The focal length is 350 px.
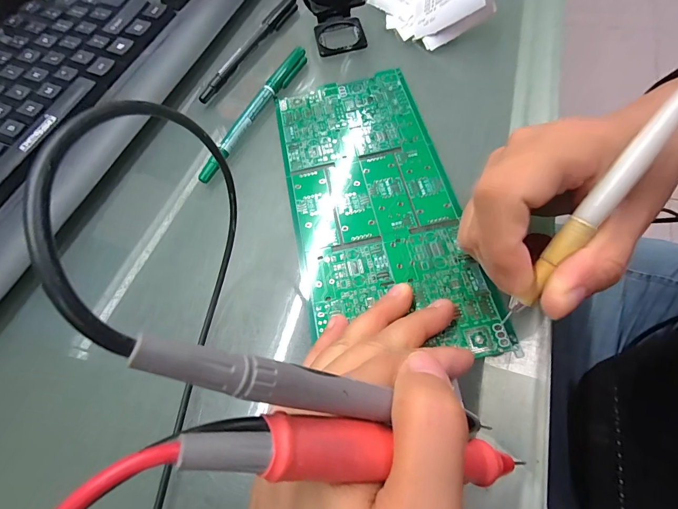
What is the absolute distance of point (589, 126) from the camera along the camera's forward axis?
0.437ft

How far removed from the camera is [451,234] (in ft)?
0.66

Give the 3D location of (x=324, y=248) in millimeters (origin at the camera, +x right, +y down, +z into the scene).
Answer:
(-8, -3, 205)

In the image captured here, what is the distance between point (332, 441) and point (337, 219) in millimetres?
145

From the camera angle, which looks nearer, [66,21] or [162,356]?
[162,356]

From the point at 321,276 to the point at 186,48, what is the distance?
0.25 meters

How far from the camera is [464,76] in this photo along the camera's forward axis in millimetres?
259

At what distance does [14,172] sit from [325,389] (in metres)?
0.26

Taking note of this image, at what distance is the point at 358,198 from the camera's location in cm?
21.9

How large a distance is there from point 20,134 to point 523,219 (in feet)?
1.02

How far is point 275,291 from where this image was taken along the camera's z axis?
0.20 m

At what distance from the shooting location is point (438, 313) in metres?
0.17

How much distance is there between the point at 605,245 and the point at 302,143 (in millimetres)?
187

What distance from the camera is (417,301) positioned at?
0.18 metres

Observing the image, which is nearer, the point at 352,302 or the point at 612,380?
the point at 352,302

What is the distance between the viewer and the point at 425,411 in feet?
0.30

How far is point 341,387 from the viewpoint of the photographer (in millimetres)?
91

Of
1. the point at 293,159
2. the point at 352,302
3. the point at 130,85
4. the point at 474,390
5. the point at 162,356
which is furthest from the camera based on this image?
the point at 130,85

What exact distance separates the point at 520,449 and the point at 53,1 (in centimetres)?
46.5

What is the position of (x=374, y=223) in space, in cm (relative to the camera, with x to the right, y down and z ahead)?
(2.1, -1.9, 21.0)

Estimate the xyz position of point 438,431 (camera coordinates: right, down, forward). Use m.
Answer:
(0.026, 0.045, 0.089)

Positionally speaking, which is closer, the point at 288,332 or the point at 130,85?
the point at 288,332

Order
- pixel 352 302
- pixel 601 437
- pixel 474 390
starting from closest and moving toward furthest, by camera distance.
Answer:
pixel 474 390
pixel 352 302
pixel 601 437
